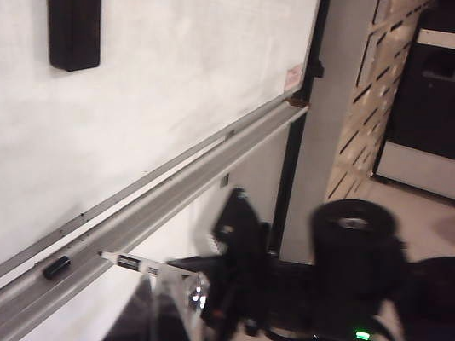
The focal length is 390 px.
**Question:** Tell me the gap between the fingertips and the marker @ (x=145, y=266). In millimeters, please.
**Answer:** About 332 mm

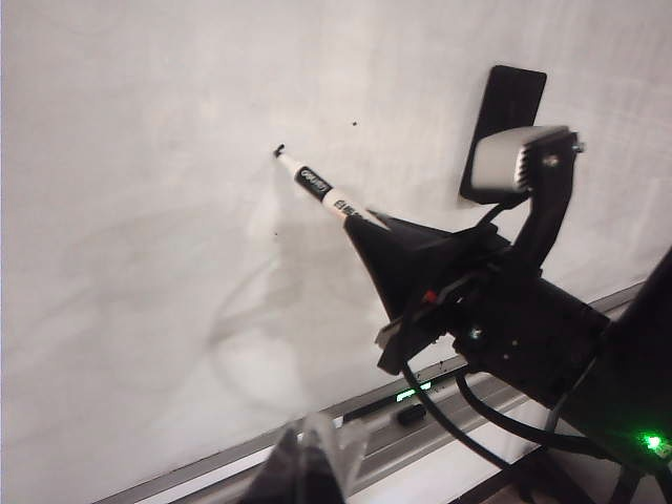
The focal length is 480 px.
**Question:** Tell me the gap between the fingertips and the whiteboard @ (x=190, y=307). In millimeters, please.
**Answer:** About 277 mm

